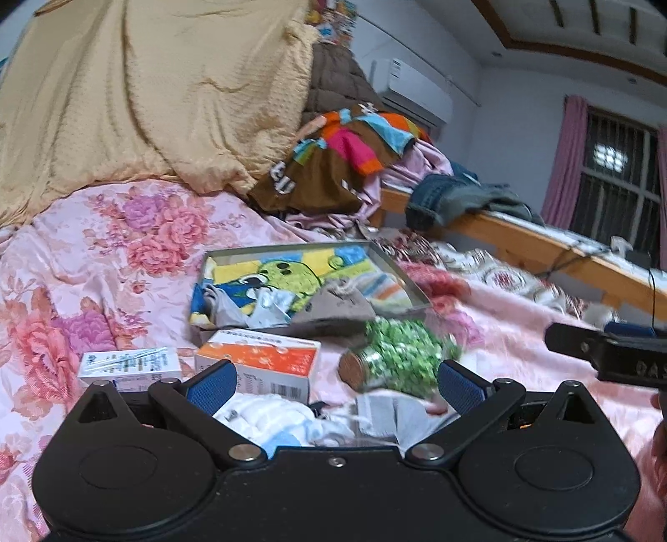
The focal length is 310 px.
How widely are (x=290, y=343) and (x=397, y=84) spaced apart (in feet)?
5.97

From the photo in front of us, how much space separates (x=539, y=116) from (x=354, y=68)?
7.559 feet

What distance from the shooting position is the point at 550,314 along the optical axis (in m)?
0.42

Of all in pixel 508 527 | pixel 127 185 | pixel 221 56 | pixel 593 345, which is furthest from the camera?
pixel 221 56

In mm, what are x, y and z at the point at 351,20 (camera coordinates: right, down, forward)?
(82, -1574, 1328)

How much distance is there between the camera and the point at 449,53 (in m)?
2.01

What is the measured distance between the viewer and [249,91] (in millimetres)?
925

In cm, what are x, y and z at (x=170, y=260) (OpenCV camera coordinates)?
(-36.1, -6.0, 60.7)

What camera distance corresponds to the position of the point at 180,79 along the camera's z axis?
2.728 feet

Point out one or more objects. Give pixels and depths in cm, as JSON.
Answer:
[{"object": "bright cartoon towel", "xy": [284, 275], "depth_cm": 58.2}, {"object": "grey-brown sock", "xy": [334, 300], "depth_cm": 41.2}, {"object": "striped cloth", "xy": [386, 289], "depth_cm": 45.2}, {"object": "tan blanket", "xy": [159, 91], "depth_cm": 77.4}, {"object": "white box", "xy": [129, 367], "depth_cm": 25.3}, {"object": "orange box", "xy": [261, 360], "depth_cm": 31.3}]

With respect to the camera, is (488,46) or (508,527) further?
(488,46)

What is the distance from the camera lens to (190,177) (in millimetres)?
748

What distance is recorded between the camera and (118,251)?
21.59 inches

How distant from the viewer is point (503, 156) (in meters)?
2.55

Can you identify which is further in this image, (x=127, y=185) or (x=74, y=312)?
(x=127, y=185)

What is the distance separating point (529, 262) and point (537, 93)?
112.29 inches

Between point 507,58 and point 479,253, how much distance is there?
9.759 ft

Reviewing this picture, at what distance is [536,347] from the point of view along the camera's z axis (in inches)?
15.70
